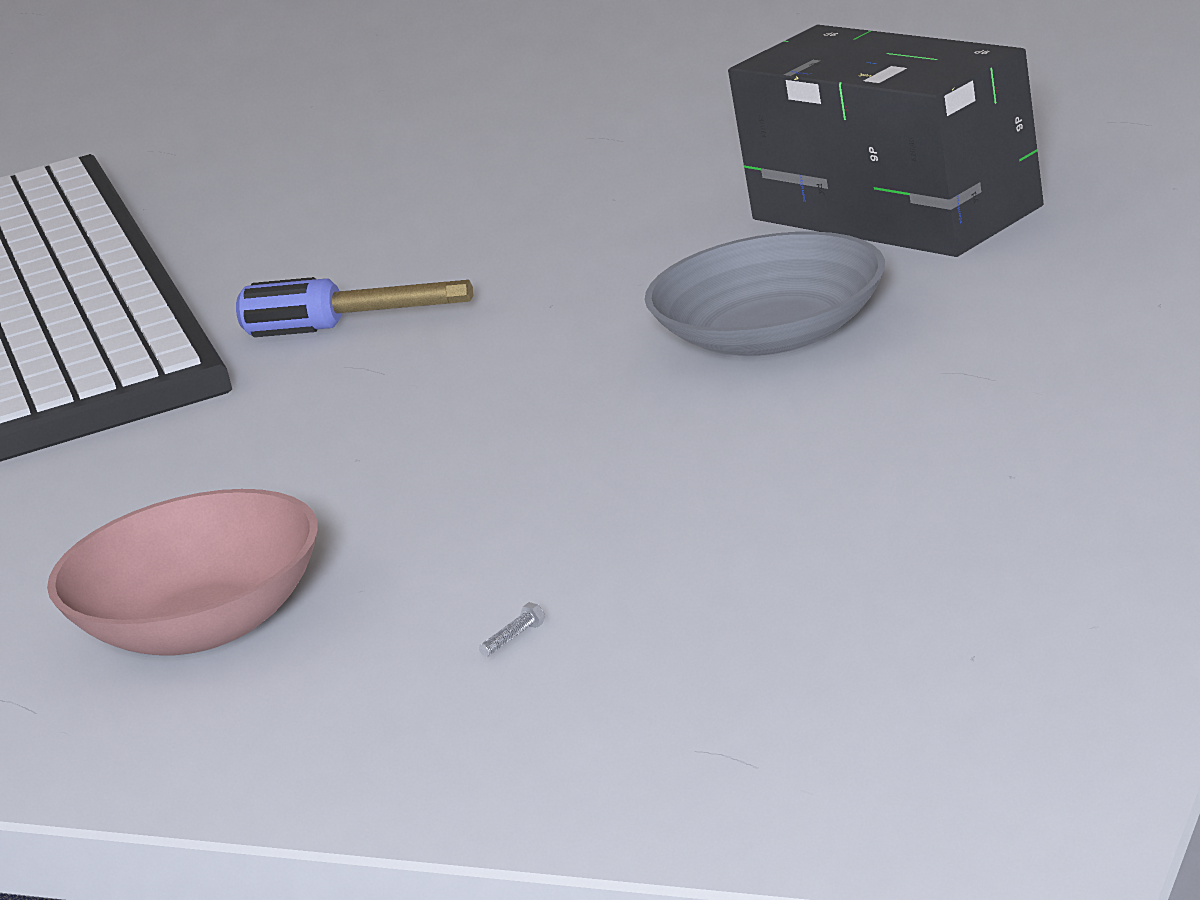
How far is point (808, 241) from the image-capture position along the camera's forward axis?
3.833 ft

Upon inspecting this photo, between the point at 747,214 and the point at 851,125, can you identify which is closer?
the point at 851,125

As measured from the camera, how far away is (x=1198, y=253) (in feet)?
3.72

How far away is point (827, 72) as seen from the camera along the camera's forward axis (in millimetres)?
1199

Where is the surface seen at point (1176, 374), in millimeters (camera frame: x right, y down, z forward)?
(220, -29, 1036)

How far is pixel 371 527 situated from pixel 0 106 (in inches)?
28.33

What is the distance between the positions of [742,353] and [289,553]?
21.7 cm

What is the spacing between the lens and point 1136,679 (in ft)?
2.78

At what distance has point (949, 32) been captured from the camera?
1458 mm

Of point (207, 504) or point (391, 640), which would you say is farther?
point (207, 504)

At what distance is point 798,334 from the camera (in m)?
1.09

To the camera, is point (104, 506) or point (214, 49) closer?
point (104, 506)

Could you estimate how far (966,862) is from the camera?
0.78 m

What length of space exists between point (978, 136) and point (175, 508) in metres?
0.39

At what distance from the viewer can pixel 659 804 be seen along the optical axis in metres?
0.83

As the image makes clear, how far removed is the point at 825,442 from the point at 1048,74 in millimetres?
405

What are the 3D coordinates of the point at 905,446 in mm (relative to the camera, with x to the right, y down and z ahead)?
(115, -1, 1023)
